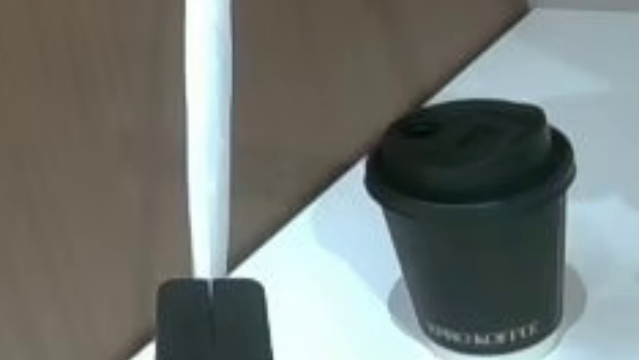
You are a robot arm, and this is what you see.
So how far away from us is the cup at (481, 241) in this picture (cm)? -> 44.8 cm
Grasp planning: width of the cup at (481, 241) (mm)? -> 73 mm
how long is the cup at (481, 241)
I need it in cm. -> 11.4 cm
